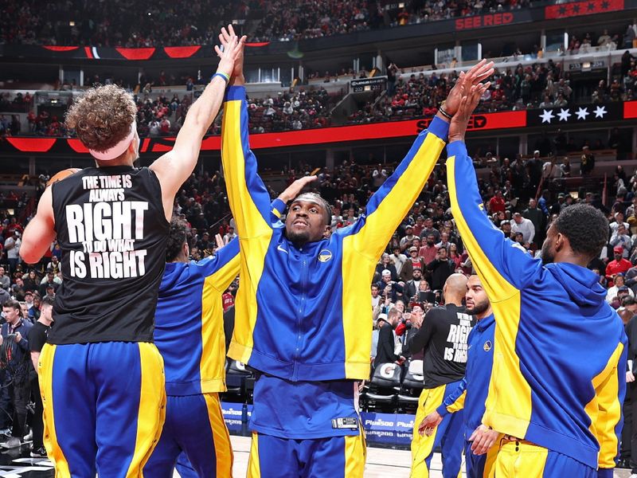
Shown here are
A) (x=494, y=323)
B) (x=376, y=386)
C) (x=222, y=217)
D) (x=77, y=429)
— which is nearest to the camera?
(x=77, y=429)

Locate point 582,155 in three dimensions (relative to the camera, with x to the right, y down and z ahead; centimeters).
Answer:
(801, -253, 2358)

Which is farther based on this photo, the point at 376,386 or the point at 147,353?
the point at 376,386

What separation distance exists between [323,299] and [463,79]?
1305 mm

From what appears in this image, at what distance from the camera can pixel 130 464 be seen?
2988 millimetres

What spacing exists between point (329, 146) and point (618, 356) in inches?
1075

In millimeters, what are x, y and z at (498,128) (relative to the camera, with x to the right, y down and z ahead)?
(5992, -3681, 25922)

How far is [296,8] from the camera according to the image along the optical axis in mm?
37469

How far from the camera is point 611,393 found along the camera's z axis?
134 inches

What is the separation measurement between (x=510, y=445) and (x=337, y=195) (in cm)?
2176

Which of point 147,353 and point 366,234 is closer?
point 147,353

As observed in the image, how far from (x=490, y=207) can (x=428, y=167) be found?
15.4 meters

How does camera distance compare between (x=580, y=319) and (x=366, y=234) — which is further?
(x=366, y=234)

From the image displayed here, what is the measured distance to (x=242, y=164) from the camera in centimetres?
407

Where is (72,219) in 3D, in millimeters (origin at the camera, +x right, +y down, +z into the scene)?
(-978, -78, 3092)

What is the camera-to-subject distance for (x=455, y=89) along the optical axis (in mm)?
3926

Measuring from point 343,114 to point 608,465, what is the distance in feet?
95.3

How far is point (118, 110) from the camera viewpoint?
3.09 m

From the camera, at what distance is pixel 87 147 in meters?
3.17

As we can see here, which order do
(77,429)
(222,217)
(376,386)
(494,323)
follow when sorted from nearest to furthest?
1. (77,429)
2. (494,323)
3. (376,386)
4. (222,217)

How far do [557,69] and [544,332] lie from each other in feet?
82.8

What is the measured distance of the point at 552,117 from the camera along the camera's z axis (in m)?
24.8

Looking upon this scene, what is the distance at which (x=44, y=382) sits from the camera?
3.05 meters
